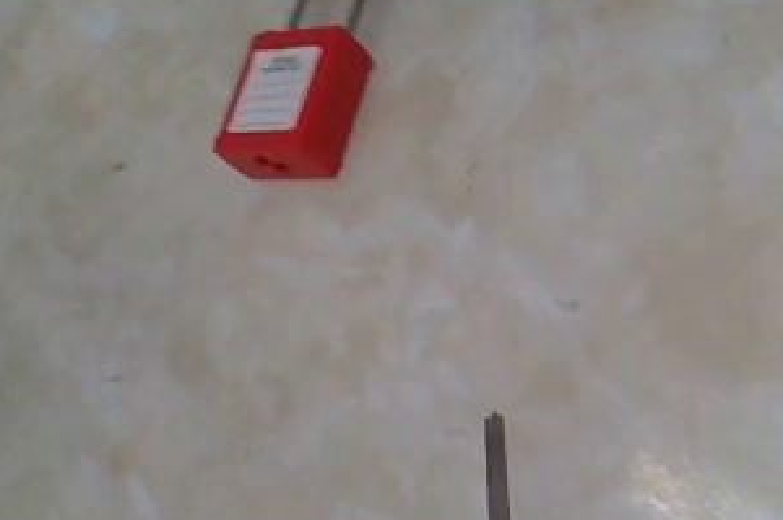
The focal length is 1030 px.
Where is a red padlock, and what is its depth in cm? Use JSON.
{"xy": [303, 79], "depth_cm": 31.9}
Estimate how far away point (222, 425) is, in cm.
30.6
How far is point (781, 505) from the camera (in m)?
0.223
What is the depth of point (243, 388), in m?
0.308
